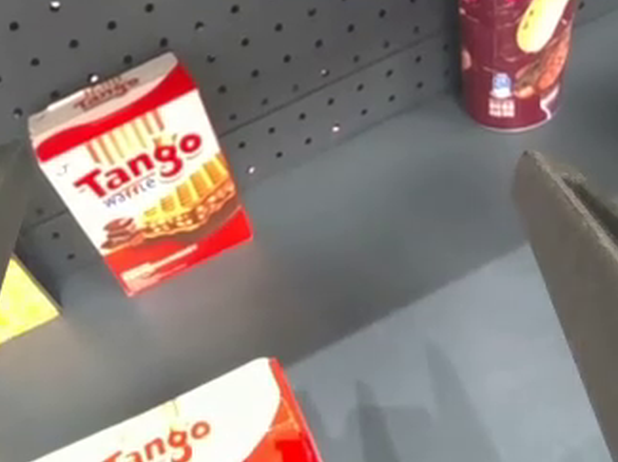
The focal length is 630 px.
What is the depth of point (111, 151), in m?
0.35
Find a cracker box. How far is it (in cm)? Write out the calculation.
Position in the image: (132, 158)
Edges: (69, 210), (215, 141)
Size in pixels = √((215 - 69)² + (210 - 141)²) = 161 px
Actual size ≈ 9.4 cm
Distance from the camera = focal length · actual size / size in pixels = 630 · 9.4 / 161 = 36.8 cm
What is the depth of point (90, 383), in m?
0.39
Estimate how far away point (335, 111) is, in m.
0.46
